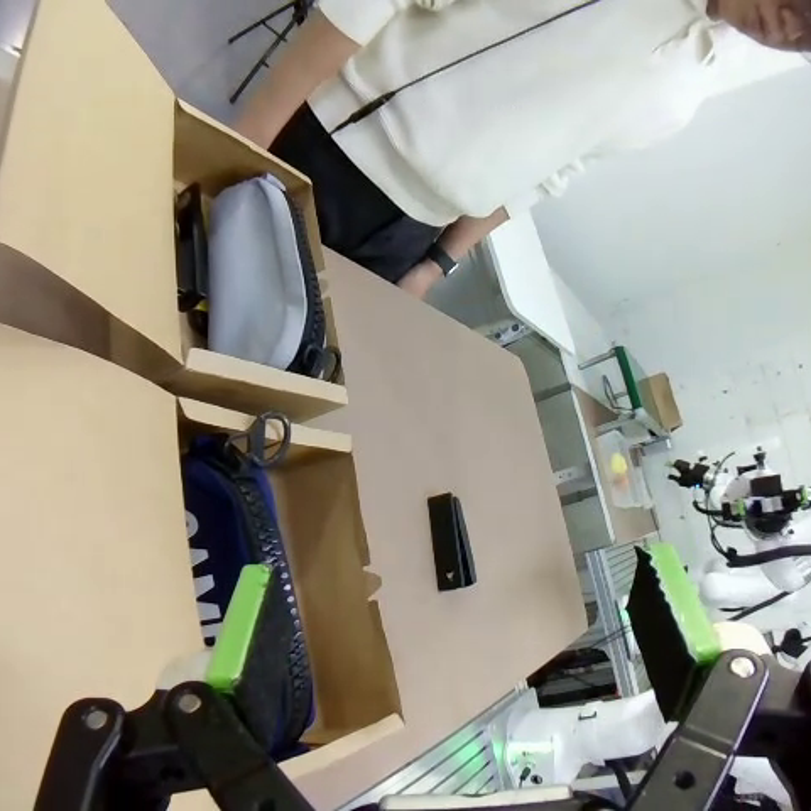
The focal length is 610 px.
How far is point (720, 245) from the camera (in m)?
2.946
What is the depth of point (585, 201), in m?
2.556
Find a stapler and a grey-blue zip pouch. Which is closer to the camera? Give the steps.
Stapler: at (450, 538), depth ≈ 74.2 cm
Grey-blue zip pouch: at (262, 279), depth ≈ 47.8 cm
Depths: 47.8 < 74.2
Closer: grey-blue zip pouch
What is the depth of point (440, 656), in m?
0.676
